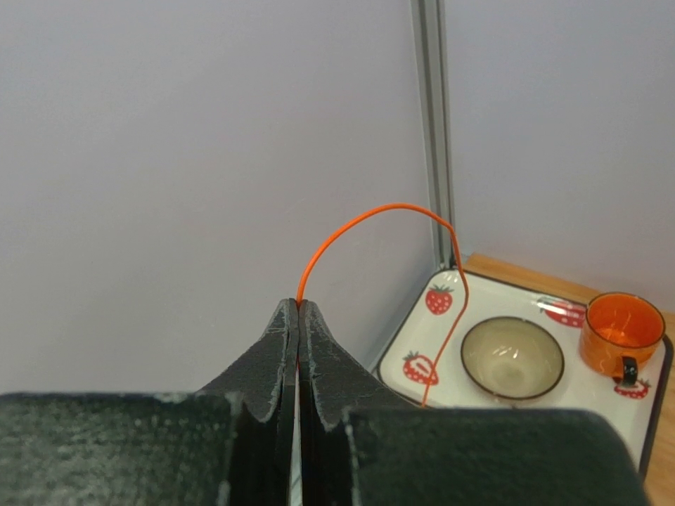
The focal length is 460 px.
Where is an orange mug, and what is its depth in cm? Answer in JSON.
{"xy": [624, 328], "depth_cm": 62.0}
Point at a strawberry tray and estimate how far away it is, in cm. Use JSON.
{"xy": [415, 368], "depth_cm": 71.2}
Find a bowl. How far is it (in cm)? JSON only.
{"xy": [512, 357], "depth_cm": 65.4}
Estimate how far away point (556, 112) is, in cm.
57.9
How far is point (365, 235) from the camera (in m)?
0.651
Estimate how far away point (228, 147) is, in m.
0.416
